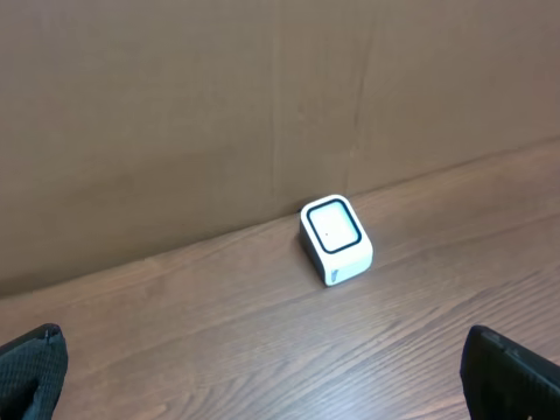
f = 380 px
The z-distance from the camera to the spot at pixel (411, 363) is 0.57 m.
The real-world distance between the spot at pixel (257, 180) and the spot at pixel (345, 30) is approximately 0.27 m.
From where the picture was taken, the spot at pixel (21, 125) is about 0.45 m away.
